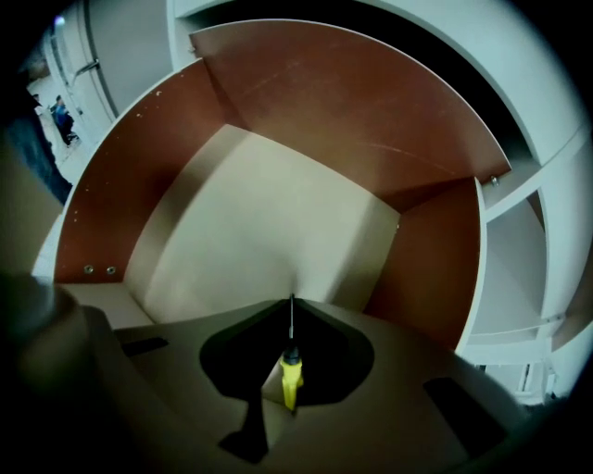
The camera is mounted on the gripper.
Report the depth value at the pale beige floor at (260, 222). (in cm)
14

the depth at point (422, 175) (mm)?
92

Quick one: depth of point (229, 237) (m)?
0.13

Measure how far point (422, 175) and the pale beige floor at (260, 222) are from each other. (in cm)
16

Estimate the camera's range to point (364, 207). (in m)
0.15

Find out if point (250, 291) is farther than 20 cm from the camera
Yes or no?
no

